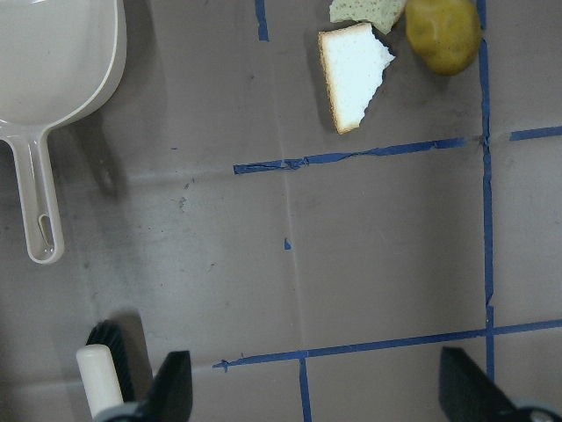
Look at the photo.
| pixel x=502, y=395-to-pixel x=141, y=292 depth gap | 37.6 cm. |
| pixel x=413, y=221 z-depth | 47.9 cm. |
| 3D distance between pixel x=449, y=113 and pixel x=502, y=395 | 39.8 cm. |
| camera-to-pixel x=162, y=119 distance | 45.2 cm. |
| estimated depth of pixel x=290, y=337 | 50.7 cm. |
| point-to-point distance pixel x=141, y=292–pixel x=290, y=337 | 18.9 cm. |
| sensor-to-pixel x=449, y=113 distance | 45.5 cm. |
